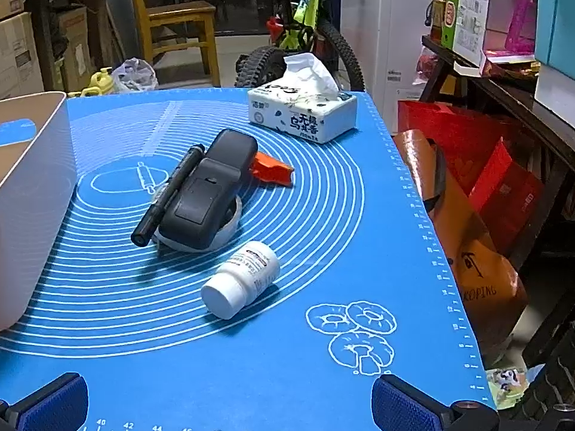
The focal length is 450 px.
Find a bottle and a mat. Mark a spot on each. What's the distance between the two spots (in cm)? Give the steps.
Bottle: at (242, 279), depth ≈ 33.3 cm
Mat: at (180, 382), depth ≈ 30.2 cm
Gap in the image plane ≈ 8.3 cm
Depth gap = 33.3 - 30.2 = 3.1 cm
Straight-line distance = √(gap in the image plane² + depth gap²) = √(8.3² + 3.1²) = 8.9 cm
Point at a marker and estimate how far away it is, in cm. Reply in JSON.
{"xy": [168, 196], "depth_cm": 39.7}
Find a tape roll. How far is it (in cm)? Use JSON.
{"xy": [233, 222], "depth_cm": 41.4}
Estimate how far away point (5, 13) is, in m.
1.027
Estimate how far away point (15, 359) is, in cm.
31.8
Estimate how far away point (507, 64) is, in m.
0.796
